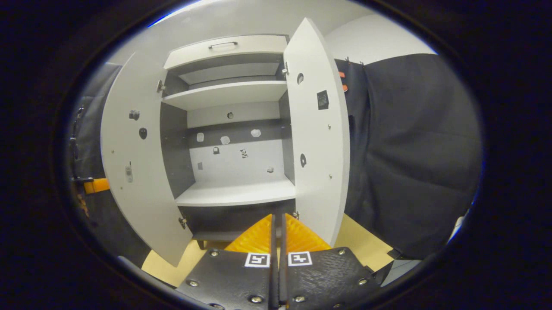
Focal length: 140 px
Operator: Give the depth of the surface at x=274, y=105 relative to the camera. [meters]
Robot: Approx. 0.657 m
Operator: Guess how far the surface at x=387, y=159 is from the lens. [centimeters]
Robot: Approx. 81.8 cm
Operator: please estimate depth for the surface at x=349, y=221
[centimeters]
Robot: Approx. 59.6 cm
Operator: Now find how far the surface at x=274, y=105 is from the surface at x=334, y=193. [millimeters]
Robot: Approx. 578 mm
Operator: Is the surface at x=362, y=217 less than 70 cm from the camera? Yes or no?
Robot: No
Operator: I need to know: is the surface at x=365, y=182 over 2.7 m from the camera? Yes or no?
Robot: No
